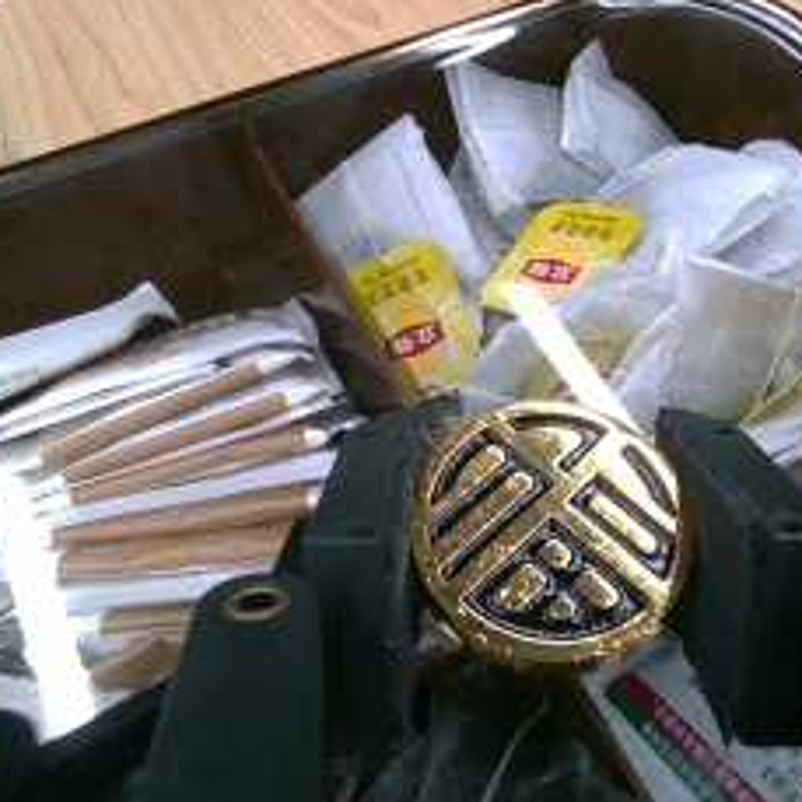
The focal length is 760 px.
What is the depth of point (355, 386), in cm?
15.1
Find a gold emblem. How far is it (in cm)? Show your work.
Location: (551, 562)
Edge pixels: (549, 404), (549, 667)
Apparent size = 667 - 404 = 263 px
True size: about 2.6 cm
Distance from the camera = focal length * true size / apparent size = 760 * 2.6 / 263 = 7.5 cm
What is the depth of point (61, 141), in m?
0.253
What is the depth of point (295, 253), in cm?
16.6
